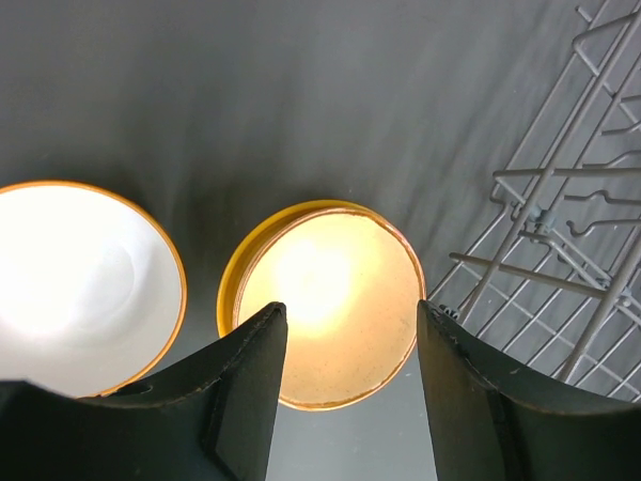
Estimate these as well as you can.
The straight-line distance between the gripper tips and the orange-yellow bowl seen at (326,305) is 5.3 in.
